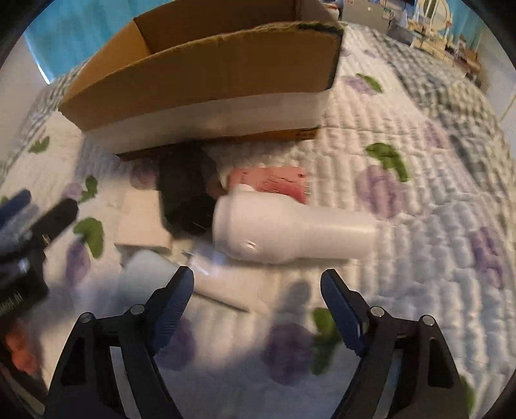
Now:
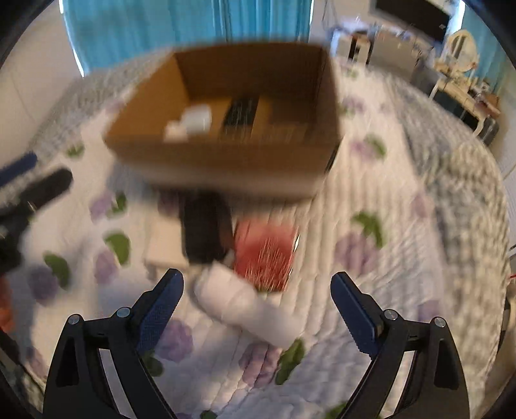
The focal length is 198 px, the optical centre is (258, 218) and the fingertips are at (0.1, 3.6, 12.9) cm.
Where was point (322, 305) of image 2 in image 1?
[355, 262]
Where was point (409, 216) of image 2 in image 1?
[425, 144]
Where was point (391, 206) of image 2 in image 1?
[405, 135]
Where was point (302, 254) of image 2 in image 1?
[316, 197]
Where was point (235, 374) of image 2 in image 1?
[259, 371]
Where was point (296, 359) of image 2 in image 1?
[336, 337]
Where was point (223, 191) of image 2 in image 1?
[204, 143]
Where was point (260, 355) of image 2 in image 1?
[286, 342]
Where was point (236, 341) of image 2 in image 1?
[250, 327]
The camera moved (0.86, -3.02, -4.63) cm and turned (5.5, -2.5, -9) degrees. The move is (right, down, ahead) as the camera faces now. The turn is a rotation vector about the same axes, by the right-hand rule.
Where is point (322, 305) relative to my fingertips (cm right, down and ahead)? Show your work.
In image 1: (355, 262)
Lens distortion: large, but it has little effect on this depth
Without the rotation = (355, 262) rotated by (-5.5, 2.5, 9) degrees = (359, 300)
Shift in x = 359 - 322 = 37 px
Pixels from centre = 359 - 258 = 101 px
Depth = (focal length * move right - pixels from centre * move ahead) / shift = (198 * 0.86 - 101 * (-4.63)) / 37 = (170.28 - (-467.63)) / 37 = 637.91 / 37 = 17.2 cm
Right of the camera ≈ 6.2 cm
Down from the camera ≈ 8.4 cm
Offset = (right, down, depth) - fingertips = (6.2, 8.4, 17.2) - (0.1, 3.6, 12.9) = (6.1, 4.8, 4.3) cm
Between the fingers? no
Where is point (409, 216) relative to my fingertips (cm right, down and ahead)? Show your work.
In image 1: (425, 144)
Lens distortion: too large to triangulate
Depth by eye ≈ 17.6 cm
Right of the camera ≈ 16.9 cm
Down from the camera ≈ -0.3 cm
Offset = (right, down, depth) - fingertips = (16.9, -0.3, 17.6) - (0.1, 3.6, 12.9) = (16.8, -3.9, 4.7) cm
Between the fingers? no
